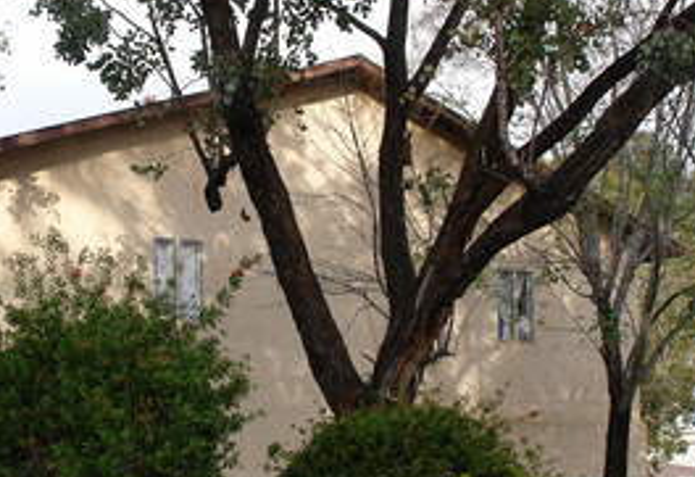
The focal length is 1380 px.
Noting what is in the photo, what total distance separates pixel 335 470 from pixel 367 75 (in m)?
11.1

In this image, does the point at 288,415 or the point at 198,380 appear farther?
the point at 288,415

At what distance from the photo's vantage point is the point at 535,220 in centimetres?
1173

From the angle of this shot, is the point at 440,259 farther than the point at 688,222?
No

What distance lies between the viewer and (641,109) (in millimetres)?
11474

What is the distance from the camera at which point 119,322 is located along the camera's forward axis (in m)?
10.4

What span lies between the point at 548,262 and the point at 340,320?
3.10 metres

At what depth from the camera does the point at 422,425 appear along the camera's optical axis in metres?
10.5

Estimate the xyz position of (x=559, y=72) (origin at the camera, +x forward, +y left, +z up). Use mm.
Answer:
(15809, -2306, 1822)

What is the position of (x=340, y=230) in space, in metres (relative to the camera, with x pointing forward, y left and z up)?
(20.89, 0.11, 0.11)

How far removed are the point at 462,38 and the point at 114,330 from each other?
4015mm

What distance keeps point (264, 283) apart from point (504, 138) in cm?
929

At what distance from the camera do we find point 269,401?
19.8m

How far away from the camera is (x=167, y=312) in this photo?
10.8 meters

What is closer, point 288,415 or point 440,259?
point 440,259

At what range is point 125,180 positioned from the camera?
18282mm

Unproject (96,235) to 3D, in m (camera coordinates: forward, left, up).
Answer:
(17.98, 3.31, 0.04)

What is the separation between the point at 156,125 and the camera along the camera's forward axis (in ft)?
60.5

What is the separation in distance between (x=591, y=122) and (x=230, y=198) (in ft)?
16.2

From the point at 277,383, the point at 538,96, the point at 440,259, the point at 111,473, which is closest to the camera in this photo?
the point at 111,473

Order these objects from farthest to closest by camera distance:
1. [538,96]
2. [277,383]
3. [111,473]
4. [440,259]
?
[277,383] > [538,96] > [440,259] > [111,473]

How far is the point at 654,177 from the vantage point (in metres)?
18.4

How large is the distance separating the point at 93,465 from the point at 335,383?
2849mm
